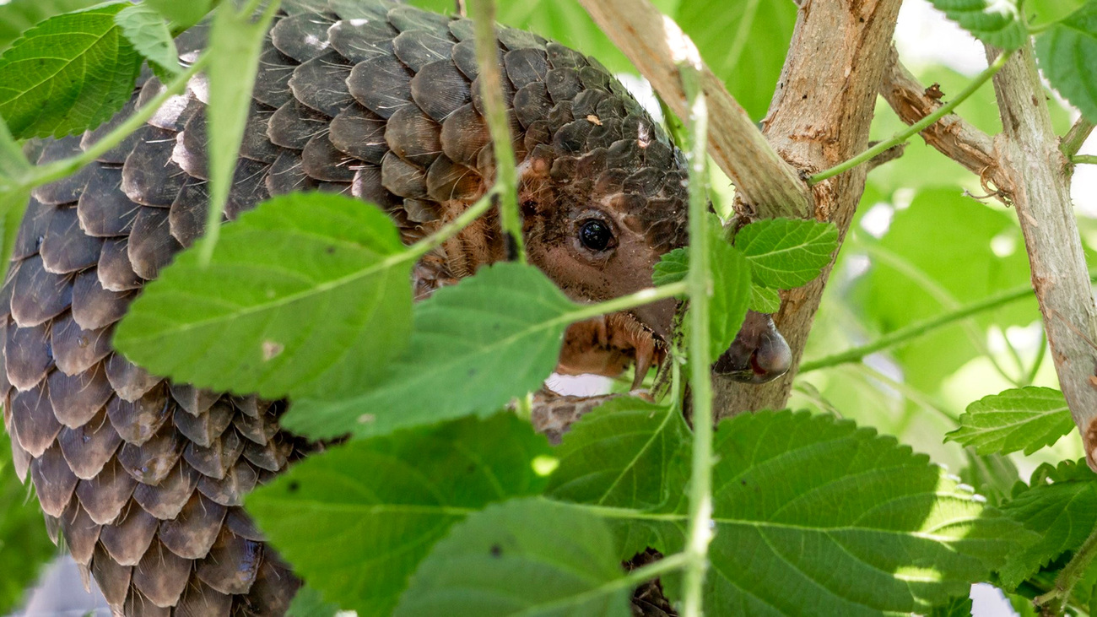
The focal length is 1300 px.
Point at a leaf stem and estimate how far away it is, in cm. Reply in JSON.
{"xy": [916, 124], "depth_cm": 34.8}
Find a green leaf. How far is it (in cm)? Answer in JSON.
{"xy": [837, 524], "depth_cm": 29.8}
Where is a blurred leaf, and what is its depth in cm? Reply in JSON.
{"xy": [278, 303], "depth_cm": 26.2}
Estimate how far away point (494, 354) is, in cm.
26.2
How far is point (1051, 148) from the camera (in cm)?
37.6
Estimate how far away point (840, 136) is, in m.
0.402
